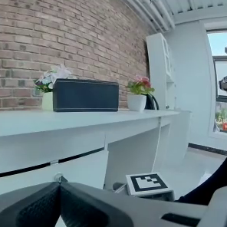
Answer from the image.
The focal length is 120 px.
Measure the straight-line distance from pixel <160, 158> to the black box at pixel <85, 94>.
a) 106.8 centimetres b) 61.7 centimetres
a

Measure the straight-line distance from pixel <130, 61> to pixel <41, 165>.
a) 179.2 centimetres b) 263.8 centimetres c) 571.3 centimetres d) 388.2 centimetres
a

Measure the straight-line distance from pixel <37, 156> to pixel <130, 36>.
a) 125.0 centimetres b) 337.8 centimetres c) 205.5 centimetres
c

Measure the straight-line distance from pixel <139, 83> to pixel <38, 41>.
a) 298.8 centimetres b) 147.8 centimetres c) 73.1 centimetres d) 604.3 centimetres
c

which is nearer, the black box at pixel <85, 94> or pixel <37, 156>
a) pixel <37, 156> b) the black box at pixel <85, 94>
a

